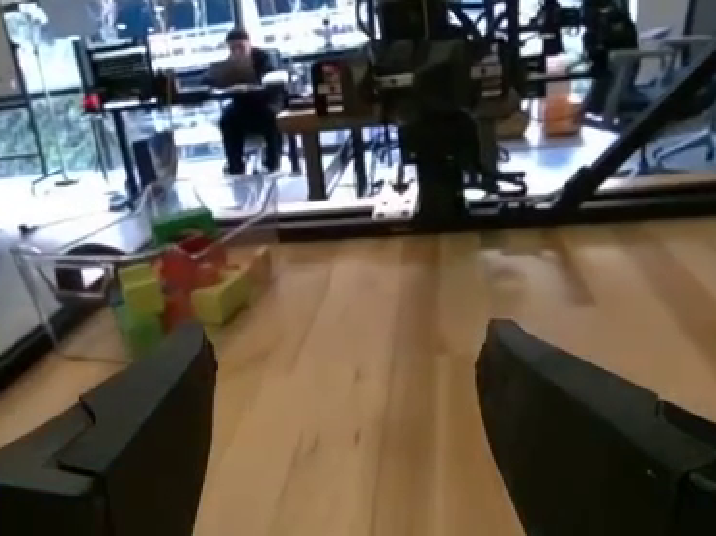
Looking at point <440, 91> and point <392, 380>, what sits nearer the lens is point <392, 380>.
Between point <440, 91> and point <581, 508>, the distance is 515 mm.
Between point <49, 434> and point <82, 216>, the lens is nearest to point <49, 434>.
